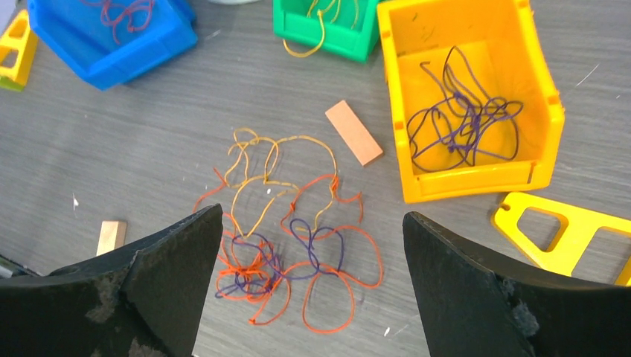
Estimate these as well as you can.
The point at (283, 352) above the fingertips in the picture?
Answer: No
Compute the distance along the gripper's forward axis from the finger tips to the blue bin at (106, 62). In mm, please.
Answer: Roughly 283 mm
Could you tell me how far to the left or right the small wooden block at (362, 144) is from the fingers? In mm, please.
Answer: 50 mm right
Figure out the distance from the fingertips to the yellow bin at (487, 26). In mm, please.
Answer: Roughly 289 mm
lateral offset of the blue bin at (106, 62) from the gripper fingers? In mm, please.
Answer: 262 mm left
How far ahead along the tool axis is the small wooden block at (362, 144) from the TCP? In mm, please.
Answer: Roughly 159 mm
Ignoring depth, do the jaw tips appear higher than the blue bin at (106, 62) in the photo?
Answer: No
